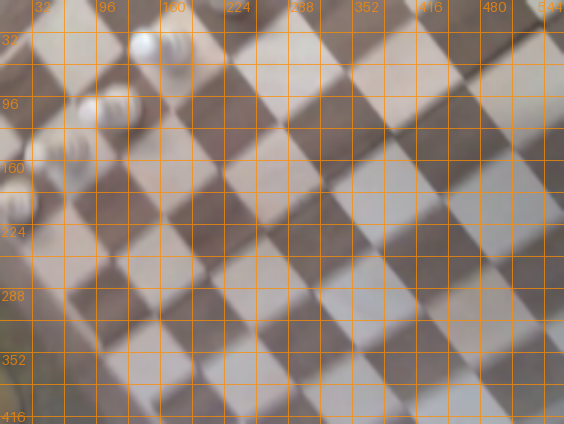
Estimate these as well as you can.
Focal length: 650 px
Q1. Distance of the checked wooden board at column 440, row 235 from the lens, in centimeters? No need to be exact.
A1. 24

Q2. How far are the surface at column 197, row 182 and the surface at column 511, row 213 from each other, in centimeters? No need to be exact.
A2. 12

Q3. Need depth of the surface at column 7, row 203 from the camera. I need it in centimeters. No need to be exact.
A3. 26

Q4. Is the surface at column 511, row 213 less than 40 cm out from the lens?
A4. Yep

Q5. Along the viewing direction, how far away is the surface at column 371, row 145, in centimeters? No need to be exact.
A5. 23

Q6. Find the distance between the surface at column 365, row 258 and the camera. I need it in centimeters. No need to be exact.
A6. 25

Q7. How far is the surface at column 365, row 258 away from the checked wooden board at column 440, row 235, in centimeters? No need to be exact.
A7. 3

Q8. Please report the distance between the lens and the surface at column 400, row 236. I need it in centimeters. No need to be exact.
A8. 24

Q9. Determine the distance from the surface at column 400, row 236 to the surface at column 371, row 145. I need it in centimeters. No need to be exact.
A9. 4

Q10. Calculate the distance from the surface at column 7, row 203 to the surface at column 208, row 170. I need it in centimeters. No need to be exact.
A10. 8

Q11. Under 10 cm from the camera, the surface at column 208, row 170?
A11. Nope

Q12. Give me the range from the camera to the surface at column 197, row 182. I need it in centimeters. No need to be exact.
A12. 25

